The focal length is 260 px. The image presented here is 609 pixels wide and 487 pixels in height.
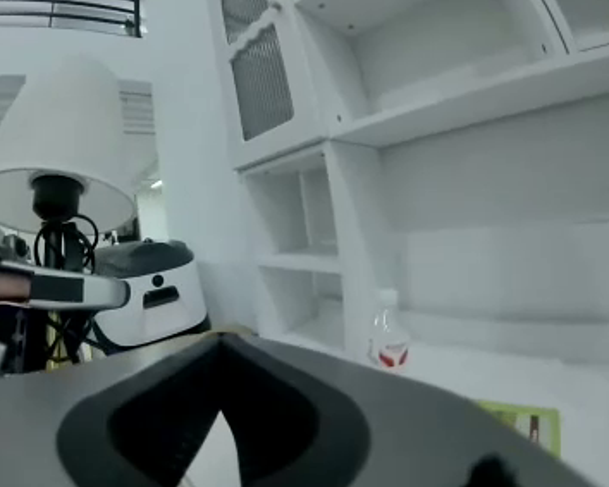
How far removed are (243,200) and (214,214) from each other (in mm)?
622

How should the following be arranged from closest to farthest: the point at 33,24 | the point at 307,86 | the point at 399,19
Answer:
1. the point at 307,86
2. the point at 399,19
3. the point at 33,24

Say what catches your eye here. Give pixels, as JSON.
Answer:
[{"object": "lamp", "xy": [66, 140]}]

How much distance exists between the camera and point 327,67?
515 millimetres

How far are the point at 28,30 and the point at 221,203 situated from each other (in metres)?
2.12

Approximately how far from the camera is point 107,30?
144.2cm

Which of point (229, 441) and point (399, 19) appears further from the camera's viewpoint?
point (399, 19)

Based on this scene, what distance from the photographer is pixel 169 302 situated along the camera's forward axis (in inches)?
40.87

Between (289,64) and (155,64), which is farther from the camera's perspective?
(155,64)

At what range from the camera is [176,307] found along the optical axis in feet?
3.49

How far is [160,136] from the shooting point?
160.9 cm

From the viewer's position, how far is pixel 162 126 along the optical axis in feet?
5.09

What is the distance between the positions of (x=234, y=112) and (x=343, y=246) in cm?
44.7

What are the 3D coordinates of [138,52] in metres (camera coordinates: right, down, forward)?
(-1.325, -1.649, 1.540)

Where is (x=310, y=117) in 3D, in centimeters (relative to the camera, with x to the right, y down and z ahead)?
(2.1, -24.5, 48.8)

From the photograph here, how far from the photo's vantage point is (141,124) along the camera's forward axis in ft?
8.58

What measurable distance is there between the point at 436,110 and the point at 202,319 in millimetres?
1206

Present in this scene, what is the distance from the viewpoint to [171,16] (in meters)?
1.25
